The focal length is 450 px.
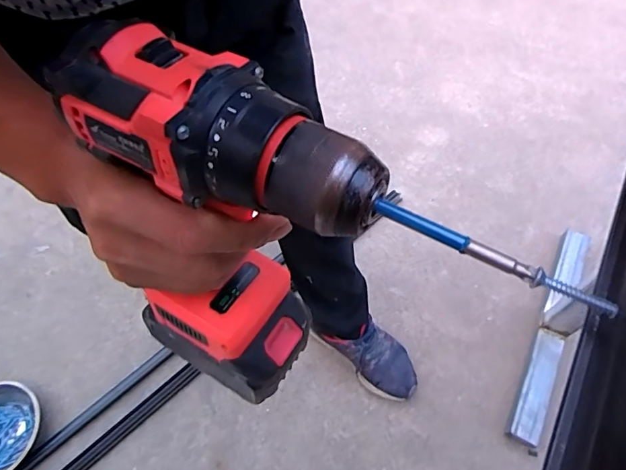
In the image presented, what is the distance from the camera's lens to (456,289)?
104.8cm

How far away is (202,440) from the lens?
0.922 metres

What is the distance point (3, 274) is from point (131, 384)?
0.485 m

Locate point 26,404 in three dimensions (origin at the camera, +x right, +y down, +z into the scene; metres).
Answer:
(-0.602, 0.356, 0.974)

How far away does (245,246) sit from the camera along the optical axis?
221mm

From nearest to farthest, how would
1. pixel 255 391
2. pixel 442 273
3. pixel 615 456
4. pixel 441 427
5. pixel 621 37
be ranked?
pixel 615 456
pixel 255 391
pixel 441 427
pixel 442 273
pixel 621 37

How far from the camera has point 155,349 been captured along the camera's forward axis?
102.8 cm

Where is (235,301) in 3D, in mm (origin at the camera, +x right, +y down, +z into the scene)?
(-51, 43, 298)

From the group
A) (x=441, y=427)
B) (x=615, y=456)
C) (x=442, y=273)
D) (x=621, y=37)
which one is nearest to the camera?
(x=615, y=456)

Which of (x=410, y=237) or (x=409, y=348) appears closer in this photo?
(x=409, y=348)

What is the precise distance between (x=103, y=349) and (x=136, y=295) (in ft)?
0.462

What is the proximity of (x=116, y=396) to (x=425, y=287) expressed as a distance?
72.3 centimetres

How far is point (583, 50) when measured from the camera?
4.390 ft

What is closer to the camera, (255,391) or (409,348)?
(255,391)

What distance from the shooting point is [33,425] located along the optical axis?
3.108 ft

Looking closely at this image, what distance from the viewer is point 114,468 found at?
90.5 cm

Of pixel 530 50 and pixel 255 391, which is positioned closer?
pixel 255 391

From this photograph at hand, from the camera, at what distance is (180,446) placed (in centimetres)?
92.3

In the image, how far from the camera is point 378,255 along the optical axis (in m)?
1.116

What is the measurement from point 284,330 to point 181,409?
0.746 metres

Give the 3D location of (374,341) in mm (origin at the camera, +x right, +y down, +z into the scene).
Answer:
(127, 216, 918)

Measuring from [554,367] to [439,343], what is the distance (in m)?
0.232

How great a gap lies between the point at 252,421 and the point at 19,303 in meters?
0.667
